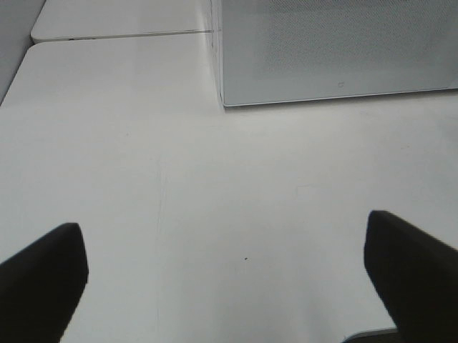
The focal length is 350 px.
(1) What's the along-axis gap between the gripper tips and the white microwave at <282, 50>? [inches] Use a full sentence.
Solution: The approach depth from the fingertips to the white microwave at <282, 50> is about 15.2 in.
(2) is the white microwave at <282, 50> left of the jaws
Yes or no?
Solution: No.
